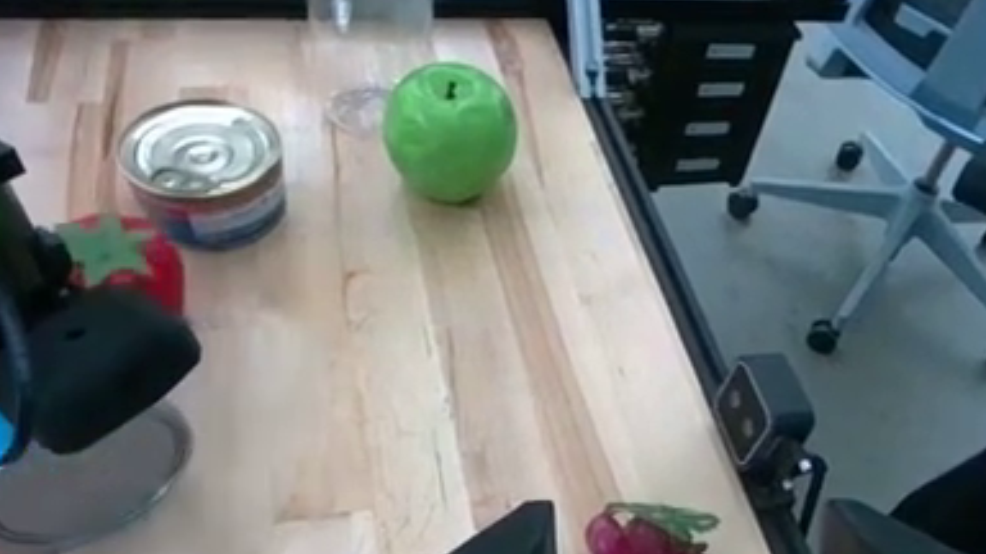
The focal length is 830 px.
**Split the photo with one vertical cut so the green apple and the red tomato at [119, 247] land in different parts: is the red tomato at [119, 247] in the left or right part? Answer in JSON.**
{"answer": "left"}

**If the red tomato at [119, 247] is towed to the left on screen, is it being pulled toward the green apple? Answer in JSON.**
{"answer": "no"}

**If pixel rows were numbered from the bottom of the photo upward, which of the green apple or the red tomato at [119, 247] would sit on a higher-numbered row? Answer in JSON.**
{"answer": "the green apple"}

